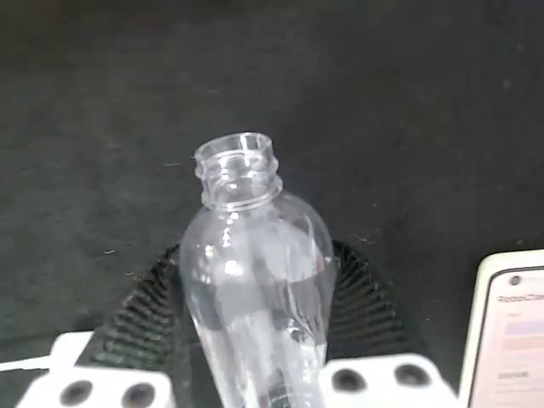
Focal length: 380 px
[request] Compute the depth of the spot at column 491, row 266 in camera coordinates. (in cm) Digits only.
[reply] 17.9
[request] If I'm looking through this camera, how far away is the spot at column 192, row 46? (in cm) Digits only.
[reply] 14.4
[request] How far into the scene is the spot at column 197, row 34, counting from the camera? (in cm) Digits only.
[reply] 14.2
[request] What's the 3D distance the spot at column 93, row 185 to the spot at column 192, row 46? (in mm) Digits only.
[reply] 71
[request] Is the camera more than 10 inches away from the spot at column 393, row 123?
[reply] no
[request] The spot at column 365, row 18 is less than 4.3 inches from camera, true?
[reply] no
